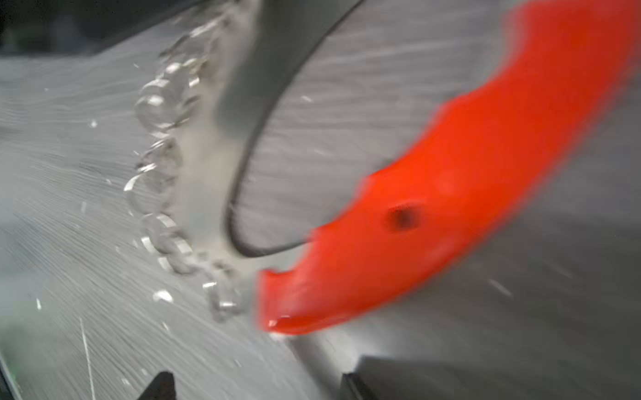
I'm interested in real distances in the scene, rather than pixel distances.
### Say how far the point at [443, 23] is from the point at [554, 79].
3.1 centimetres

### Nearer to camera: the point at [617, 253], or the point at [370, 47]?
the point at [617, 253]

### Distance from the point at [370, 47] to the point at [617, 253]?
7.4 centimetres

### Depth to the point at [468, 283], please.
8.5 centimetres

